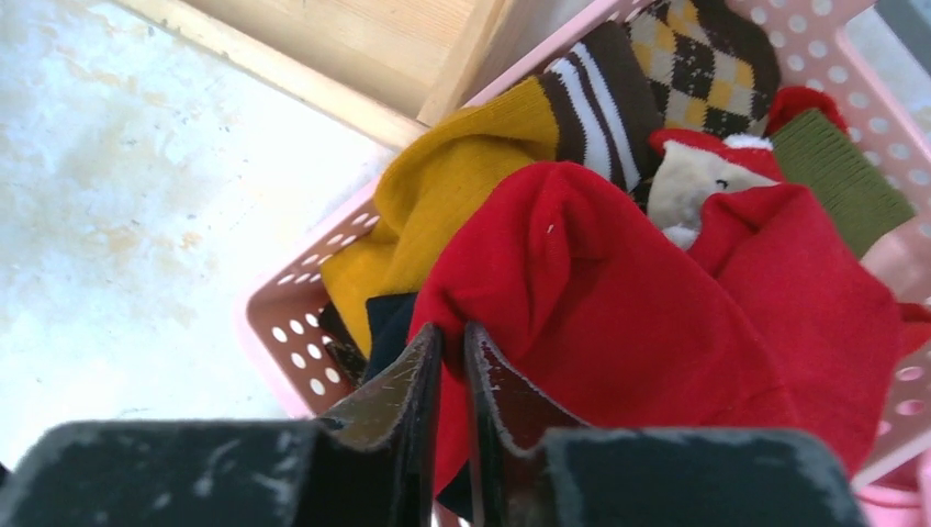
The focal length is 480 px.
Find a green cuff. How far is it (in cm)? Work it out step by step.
Pixel: (840, 176)
Opposite edges: (787, 122), (886, 232)
Apparent span = √((886 - 787)² + (232 - 122)²) = 148 px
Actual span ≈ 7.2 cm
Distance = focal length · actual span / apparent span = 480 · 7.2 / 148 = 23.4 cm
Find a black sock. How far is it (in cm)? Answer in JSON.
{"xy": [390, 324], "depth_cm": 18.1}
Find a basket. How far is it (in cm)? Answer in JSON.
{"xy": [288, 329], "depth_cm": 22.5}
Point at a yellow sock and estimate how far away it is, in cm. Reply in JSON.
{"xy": [461, 187], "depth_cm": 17.0}
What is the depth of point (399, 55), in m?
0.27
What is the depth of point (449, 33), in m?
0.26
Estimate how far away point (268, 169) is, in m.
0.28
